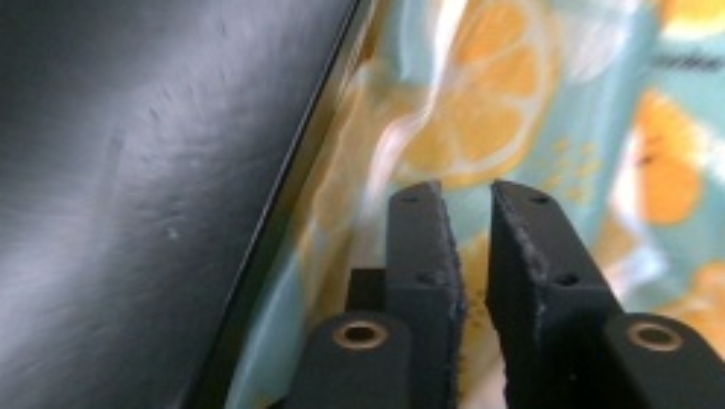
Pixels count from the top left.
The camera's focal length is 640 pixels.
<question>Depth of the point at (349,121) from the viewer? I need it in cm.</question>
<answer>Roughly 13.8 centimetres</answer>
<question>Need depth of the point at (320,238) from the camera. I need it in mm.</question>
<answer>Roughly 130 millimetres</answer>
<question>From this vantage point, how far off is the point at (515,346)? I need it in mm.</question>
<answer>Roughly 83 millimetres</answer>
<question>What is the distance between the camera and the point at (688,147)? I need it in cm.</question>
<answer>Roughly 14.7 centimetres</answer>
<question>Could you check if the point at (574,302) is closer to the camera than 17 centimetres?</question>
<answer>Yes</answer>
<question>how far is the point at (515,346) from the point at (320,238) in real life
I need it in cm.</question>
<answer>Roughly 5.7 centimetres</answer>
